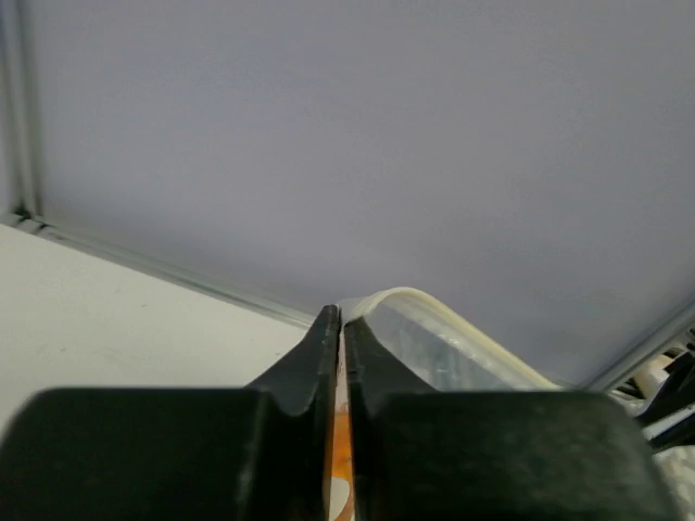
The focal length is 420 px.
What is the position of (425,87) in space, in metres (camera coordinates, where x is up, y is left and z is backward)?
(0.215, -0.092, -0.511)

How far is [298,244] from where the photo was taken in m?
0.674

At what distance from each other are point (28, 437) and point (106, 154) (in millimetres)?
695

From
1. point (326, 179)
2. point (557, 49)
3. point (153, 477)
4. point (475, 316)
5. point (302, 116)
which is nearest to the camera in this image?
point (153, 477)

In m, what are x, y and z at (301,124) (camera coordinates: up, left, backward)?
(0.185, 0.063, -0.558)

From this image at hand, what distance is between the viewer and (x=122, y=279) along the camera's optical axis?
0.607 m

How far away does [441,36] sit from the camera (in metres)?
0.477

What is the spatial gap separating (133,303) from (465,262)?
489 millimetres

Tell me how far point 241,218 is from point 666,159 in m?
0.584

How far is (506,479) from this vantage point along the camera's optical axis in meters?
0.029

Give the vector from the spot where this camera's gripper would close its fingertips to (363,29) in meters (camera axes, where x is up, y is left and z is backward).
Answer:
(0.289, -0.018, -0.333)

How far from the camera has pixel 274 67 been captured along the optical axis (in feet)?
1.702

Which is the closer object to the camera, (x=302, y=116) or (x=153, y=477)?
(x=153, y=477)

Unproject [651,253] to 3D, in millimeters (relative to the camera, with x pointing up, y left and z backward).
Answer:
(16, -440, -611)

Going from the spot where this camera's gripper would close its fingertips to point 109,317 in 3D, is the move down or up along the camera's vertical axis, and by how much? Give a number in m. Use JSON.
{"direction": "down", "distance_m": 0.051}

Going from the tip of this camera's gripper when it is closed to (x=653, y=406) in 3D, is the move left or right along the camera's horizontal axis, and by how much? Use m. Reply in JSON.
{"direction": "right", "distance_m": 0.219}

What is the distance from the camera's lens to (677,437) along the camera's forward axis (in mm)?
245

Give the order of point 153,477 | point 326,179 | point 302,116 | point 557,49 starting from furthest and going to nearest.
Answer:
point 326,179 → point 302,116 → point 557,49 → point 153,477

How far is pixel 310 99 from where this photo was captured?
1.763 ft

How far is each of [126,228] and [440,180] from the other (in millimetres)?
508

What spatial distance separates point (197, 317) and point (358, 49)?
1.367 ft

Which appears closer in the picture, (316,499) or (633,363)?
(316,499)

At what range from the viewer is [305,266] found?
2.290 feet

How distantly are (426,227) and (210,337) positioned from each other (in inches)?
13.70

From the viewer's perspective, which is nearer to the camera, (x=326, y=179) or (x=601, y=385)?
(x=326, y=179)

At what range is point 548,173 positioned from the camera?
1.823 ft

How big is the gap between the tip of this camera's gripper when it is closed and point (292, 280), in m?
0.576
